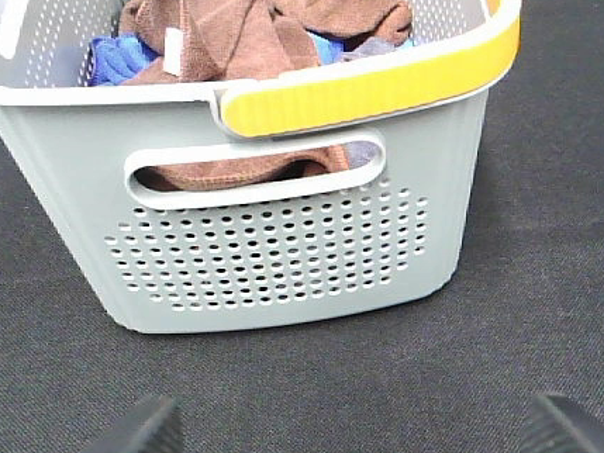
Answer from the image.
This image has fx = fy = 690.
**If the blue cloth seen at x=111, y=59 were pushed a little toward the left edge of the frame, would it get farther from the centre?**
yes

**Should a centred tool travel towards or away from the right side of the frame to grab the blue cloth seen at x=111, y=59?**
away from

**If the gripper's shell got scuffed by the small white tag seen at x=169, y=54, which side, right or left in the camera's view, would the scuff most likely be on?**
left

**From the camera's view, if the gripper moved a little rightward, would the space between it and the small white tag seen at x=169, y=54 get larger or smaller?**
larger

